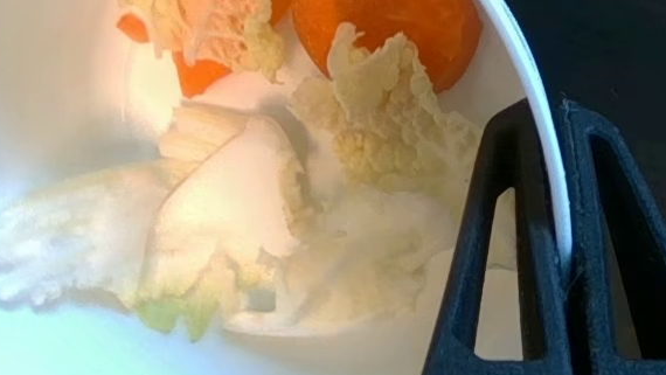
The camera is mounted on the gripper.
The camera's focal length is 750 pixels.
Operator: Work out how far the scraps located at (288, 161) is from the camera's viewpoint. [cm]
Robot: 15.2cm
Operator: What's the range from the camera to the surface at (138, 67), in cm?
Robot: 16.5cm
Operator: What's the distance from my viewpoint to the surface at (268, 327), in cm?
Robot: 15.9cm
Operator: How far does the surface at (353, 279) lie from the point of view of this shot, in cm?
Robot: 15.3cm
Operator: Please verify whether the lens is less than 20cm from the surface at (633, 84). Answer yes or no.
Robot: yes
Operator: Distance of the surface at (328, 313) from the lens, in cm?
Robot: 15.5cm
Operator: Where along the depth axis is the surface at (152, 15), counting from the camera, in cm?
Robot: 15.6cm
